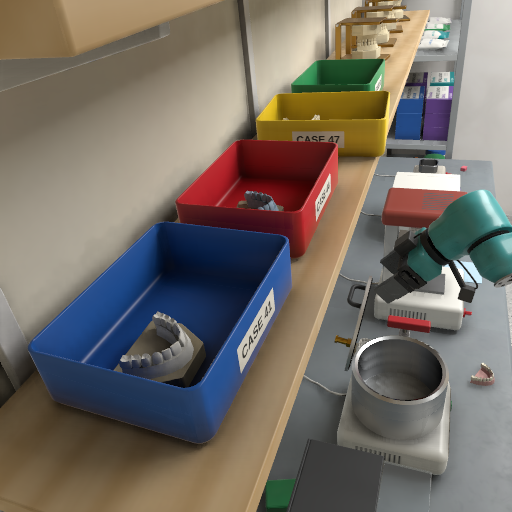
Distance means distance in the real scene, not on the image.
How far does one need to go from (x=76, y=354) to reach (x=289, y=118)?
0.622 metres

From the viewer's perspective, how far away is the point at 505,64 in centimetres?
278.8

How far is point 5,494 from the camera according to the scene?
33.4 cm

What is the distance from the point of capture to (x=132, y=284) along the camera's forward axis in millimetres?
484

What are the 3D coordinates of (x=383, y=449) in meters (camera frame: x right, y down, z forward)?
(0.257, 0.390, 0.982)

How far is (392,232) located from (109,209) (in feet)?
3.072

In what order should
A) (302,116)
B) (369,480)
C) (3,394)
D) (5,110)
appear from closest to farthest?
(5,110)
(3,394)
(369,480)
(302,116)

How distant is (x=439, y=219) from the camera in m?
0.814

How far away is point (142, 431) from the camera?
36.6 cm

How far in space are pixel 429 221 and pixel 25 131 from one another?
39.16 inches

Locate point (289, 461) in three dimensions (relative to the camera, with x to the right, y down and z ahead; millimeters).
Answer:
(72, 444, 1051)

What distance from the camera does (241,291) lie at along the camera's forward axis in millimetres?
493

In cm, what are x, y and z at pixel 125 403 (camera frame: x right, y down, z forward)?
(-9.4, 10.7, 35.2)

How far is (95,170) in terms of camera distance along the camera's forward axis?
500mm

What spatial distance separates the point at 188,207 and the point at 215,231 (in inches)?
2.64

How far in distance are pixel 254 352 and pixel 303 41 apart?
3.151ft

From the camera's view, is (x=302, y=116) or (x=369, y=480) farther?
(x=302, y=116)

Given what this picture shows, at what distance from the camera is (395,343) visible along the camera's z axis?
106.8cm

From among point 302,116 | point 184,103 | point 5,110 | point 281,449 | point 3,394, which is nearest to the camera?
point 5,110

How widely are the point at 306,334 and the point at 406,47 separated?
1.186 m

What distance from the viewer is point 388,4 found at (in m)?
1.504

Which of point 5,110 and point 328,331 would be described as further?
point 328,331

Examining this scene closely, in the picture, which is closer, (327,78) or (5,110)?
(5,110)
